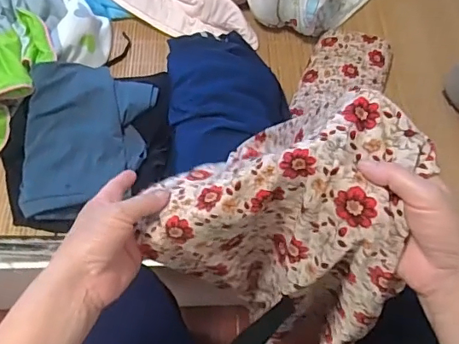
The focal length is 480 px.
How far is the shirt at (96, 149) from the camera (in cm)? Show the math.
Edges: (66, 63), (66, 220)
Actual span ≈ 24.4 cm
Apparent span = 220 − 63 = 157 px
Distance from the camera = focal length × actual span / apparent span = 480 × 24.4 / 157 = 74.6 cm
